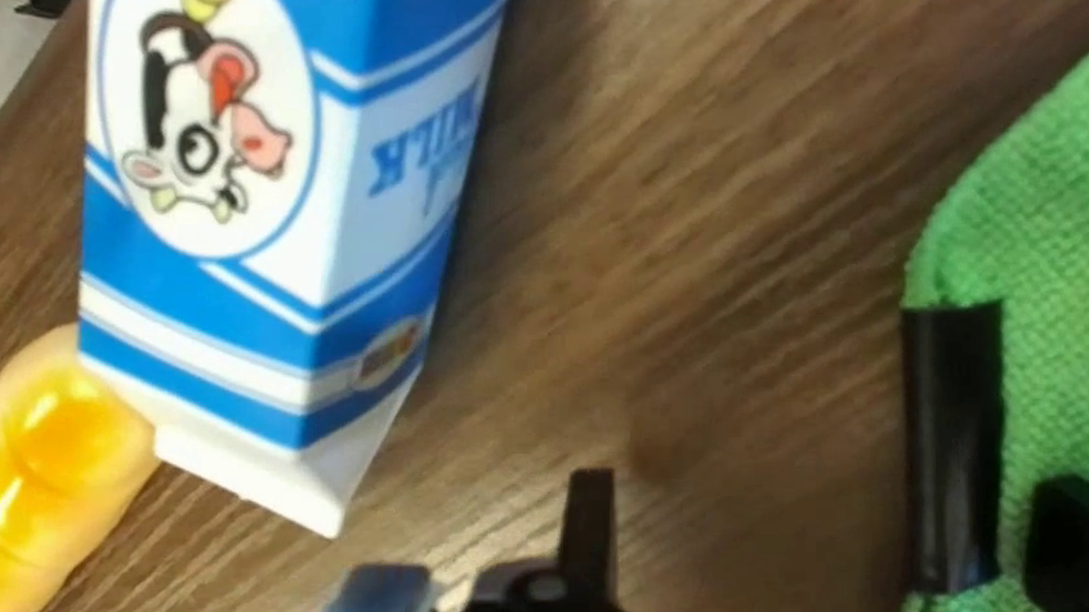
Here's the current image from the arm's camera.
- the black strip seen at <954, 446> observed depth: 15 centimetres.
